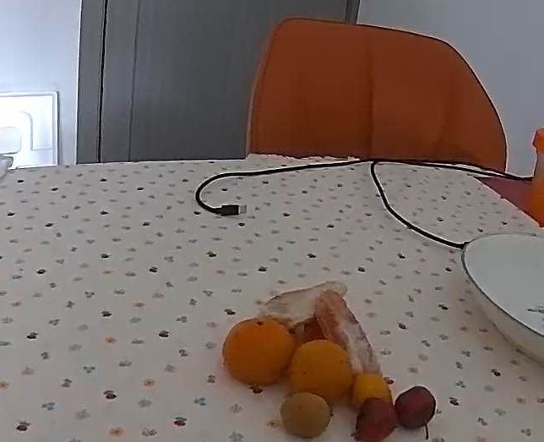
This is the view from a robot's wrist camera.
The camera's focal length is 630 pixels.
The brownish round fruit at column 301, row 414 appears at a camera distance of 33.2 cm.
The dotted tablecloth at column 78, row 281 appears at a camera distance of 45.5 cm.
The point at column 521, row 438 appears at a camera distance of 35.6 cm.
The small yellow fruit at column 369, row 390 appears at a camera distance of 35.5 cm.
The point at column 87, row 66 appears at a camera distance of 177.6 cm.
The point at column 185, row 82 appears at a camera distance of 191.9 cm.
